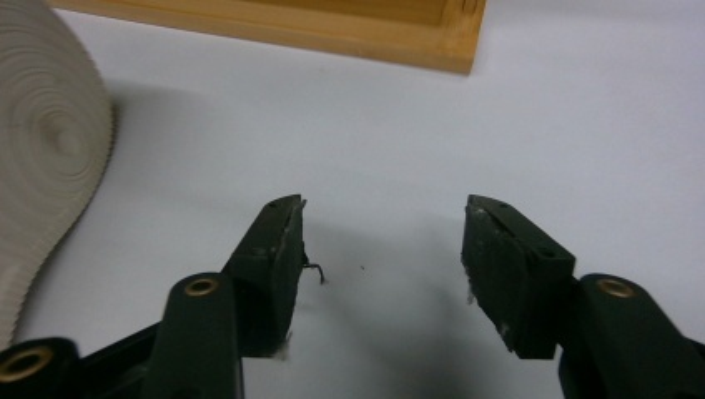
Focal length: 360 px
Of pixel [403, 361] and pixel [290, 308], which one is farther from the camera?
Answer:
pixel [403, 361]
Point to the ribbed sole, then give the depth in millimeters.
Answer:
[45, 158], 122 mm
What is the depth value of pixel [45, 373], in millimeters? A rough figure will do. Digits only.
Answer:
52
